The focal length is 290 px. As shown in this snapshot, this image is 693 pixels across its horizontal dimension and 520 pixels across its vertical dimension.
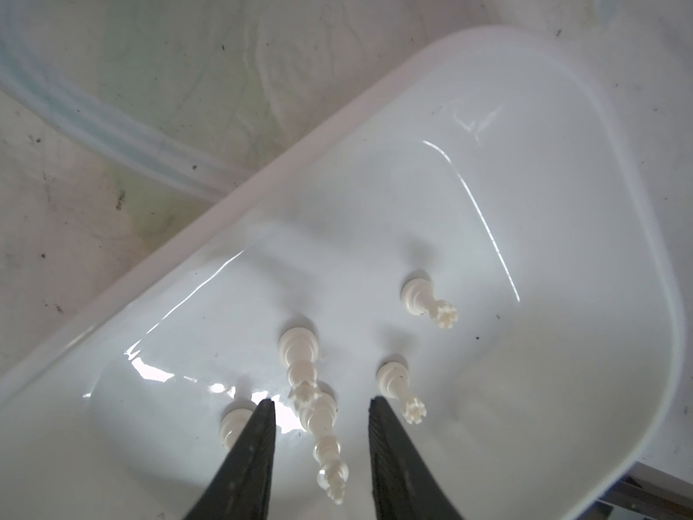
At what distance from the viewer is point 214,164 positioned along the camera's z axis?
0.408ft

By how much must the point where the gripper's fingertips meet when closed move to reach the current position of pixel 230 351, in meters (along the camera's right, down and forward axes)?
(-0.048, -0.006, 0.044)

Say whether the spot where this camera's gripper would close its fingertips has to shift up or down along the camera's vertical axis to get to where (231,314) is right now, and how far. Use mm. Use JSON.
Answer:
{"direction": "up", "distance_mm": 24}

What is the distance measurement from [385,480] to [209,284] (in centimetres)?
9.9

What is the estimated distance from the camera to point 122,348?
4.94 inches

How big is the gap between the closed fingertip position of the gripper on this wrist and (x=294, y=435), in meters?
0.076

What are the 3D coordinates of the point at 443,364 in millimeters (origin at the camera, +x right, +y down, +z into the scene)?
(54, 55, 172)

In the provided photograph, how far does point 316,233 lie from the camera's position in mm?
139

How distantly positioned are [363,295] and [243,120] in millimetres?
96

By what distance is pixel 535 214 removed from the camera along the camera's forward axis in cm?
13.1

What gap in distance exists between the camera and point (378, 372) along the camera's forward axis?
0.528 ft

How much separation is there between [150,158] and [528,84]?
142 millimetres

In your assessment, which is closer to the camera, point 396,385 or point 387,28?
point 387,28

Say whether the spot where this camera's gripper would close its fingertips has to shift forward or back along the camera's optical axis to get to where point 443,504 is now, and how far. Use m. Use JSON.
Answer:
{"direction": "back", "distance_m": 0.033}

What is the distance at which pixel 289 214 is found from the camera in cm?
13.3

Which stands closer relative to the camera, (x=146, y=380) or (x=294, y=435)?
(x=146, y=380)

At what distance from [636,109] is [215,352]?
0.262 metres

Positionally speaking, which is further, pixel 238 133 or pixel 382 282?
pixel 382 282

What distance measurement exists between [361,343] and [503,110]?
0.114 meters

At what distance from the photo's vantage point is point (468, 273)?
0.542ft

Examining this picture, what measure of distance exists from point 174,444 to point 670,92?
32.7cm

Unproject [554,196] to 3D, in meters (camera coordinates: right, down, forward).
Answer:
(0.079, -0.023, 0.118)

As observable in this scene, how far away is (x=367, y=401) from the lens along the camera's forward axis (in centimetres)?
16.5

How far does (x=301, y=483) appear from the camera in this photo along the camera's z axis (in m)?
0.164

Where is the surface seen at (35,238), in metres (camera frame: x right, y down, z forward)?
(-0.130, -0.008, 0.112)
